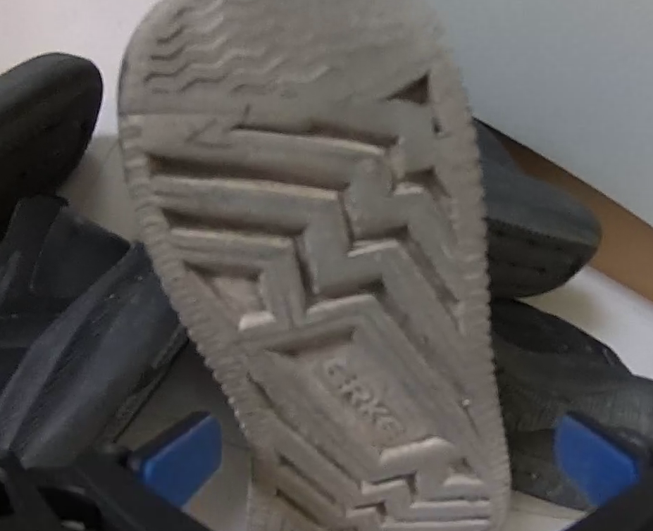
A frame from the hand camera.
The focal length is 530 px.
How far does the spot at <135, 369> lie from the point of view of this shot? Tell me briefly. Roughly 19.1 centimeters.
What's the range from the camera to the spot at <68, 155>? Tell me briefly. That's 27.3 centimeters.
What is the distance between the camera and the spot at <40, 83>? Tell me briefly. That's 21.8 centimeters.
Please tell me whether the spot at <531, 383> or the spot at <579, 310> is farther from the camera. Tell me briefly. The spot at <579, 310>.
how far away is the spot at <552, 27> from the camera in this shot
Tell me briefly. I'd say 20.2 centimeters.
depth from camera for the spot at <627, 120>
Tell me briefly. The camera is 23.2 centimeters from the spot at <627, 120>.
